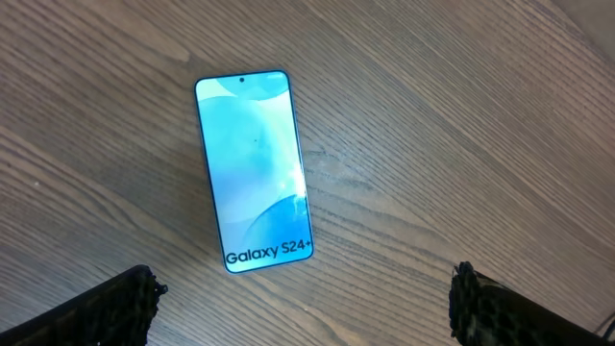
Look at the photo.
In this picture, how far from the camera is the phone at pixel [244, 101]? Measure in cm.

Somewhere near 24.5 cm.

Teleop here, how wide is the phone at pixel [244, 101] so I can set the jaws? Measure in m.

Around 0.074 m across.

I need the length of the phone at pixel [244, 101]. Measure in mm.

Maybe 156 mm.

